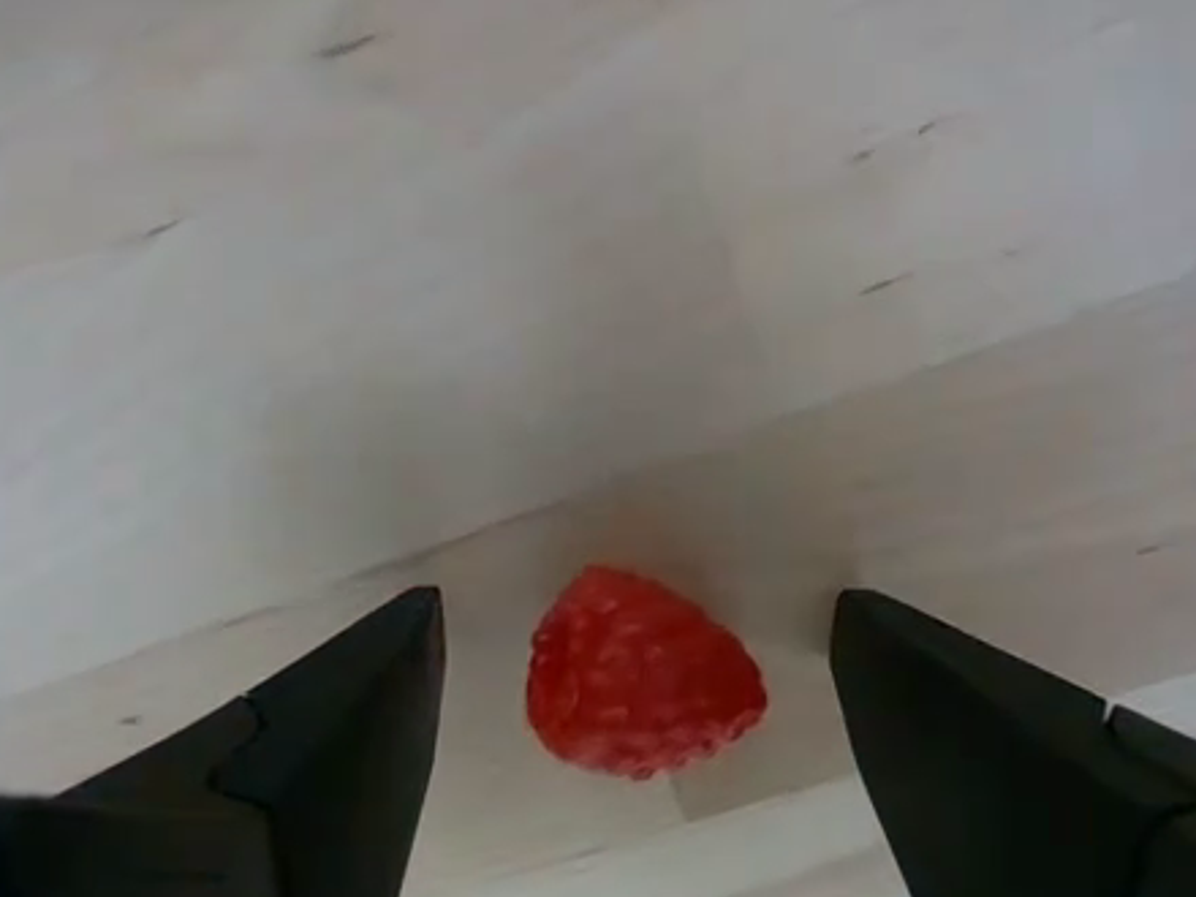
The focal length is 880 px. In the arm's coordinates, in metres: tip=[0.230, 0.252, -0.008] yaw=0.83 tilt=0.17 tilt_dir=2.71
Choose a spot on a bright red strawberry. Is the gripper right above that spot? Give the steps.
Bright red strawberry: pixel (642, 672)
Spot straight below the gripper: (616, 628)
Error right in the picture ~ 0.003 m
Error up in the picture ~ -0.002 m
Picture right, in the arm's axes = (cos(yaw), sin(yaw)) = (cos(0.83), sin(0.83)) = (0.675, 0.738)
Picture up, in the arm's axes = (-sin(yaw), cos(yaw)) = (-0.738, 0.675)
Move = error right * picture right + error up * picture up = 0.003 * (0.675, 0.738) + (-0.002) * (-0.738, 0.675) = (0.004, 0.001) m
New position = tip + move = (0.230, 0.252) + (0.004, 0.001) = (0.234, 0.253) m
Distance to move = sqrt(0.004**2 + 0.001**2) = 0.004 m
Lined up (within 0.02 m)? 0.004 < 0.02, so yes
